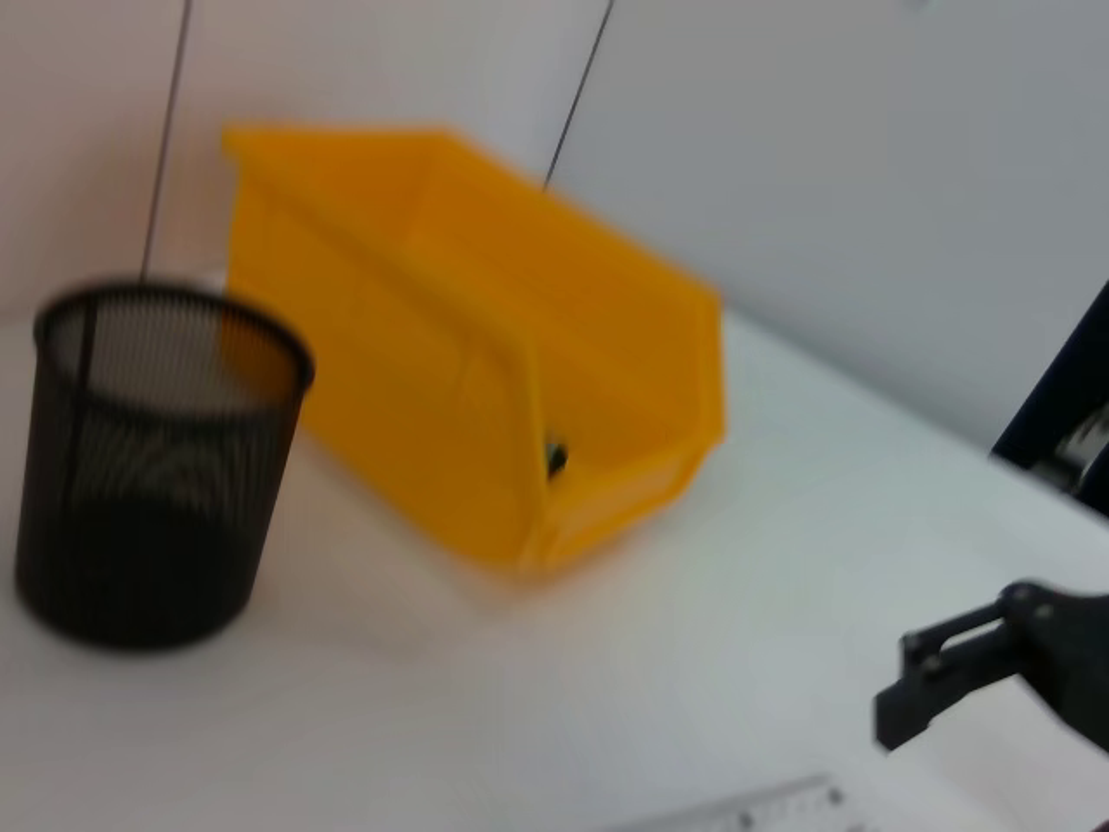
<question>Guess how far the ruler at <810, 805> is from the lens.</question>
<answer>402 mm.</answer>
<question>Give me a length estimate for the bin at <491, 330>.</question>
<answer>237 mm.</answer>
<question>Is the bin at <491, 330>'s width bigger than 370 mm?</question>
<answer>No.</answer>
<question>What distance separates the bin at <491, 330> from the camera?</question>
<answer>386 mm.</answer>
